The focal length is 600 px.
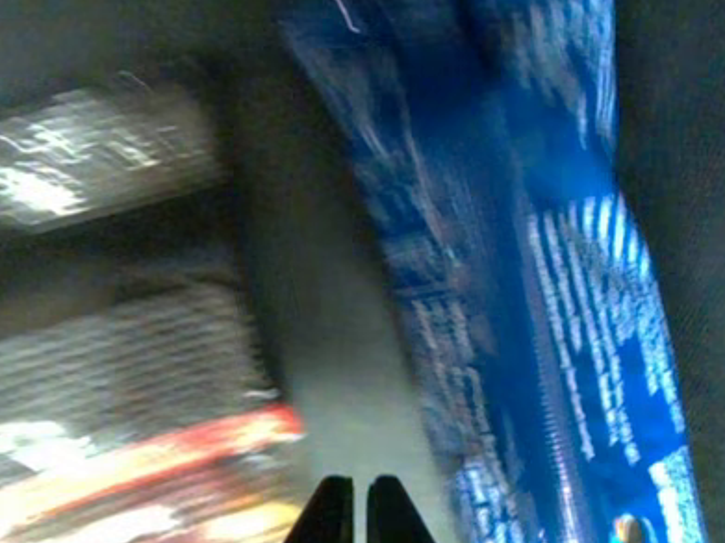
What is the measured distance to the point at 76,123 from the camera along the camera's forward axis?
11.4 centimetres

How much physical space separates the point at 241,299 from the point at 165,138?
0.03 meters

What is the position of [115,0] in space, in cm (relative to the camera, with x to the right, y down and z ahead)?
(-4.7, -5.1, 11.6)

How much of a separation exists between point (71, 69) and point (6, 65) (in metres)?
0.01

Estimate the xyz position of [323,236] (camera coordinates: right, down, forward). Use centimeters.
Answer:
(-0.8, -0.7, 12.1)

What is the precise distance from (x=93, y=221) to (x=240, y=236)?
0.090ft

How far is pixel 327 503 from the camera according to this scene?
0.263ft

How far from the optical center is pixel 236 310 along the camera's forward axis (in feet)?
0.38

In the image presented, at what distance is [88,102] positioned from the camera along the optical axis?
0.12m

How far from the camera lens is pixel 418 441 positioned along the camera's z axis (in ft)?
0.41

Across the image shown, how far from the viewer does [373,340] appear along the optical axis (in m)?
0.12

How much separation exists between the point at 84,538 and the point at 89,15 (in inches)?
3.89

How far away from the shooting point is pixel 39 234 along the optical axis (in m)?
0.11

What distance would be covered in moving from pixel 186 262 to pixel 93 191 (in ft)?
0.07

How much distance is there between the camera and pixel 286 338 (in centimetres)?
11.9

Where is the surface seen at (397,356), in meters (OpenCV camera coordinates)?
(0.007, 0.018, 0.124)

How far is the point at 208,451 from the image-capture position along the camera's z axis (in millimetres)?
115
